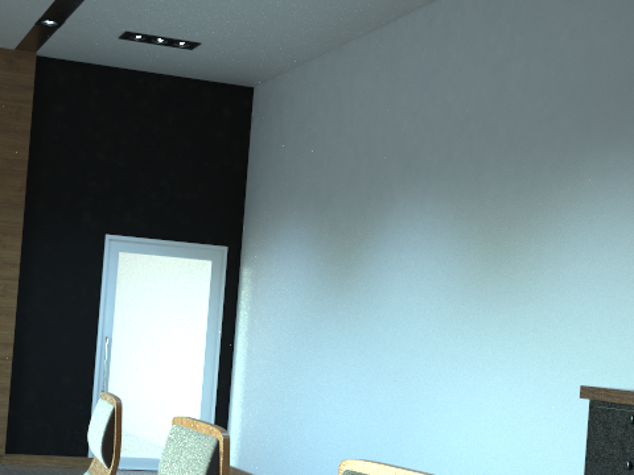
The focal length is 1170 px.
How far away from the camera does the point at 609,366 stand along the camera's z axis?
6156 millimetres

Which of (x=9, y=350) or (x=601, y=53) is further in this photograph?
(x=9, y=350)

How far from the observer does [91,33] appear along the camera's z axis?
9618 millimetres

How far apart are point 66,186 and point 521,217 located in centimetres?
494

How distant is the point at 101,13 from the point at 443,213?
3.15 meters

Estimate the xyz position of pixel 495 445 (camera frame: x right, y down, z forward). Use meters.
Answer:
(1.05, 1.23, 6.99)

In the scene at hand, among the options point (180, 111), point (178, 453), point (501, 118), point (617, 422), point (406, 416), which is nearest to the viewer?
point (178, 453)

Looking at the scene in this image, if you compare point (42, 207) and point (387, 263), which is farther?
point (42, 207)

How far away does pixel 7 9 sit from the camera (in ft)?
29.6

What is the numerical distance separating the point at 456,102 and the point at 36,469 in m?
5.00

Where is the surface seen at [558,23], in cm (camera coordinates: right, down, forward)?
(135, -120, 692)

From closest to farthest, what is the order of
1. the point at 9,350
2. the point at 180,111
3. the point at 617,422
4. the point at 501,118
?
the point at 617,422 → the point at 501,118 → the point at 9,350 → the point at 180,111

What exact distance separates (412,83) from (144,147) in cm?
334

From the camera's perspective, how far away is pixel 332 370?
9113mm

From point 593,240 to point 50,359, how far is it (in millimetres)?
5658

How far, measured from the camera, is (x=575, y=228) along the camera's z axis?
6550 millimetres

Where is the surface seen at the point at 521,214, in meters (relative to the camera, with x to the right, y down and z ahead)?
(1.18, -0.13, 7.03)

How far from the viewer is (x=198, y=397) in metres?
11.0

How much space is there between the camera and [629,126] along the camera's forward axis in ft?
20.5

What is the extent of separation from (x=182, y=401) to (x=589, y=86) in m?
5.63

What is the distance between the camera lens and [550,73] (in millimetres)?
6938

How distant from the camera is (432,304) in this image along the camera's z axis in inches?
309

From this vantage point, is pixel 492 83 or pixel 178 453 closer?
pixel 178 453
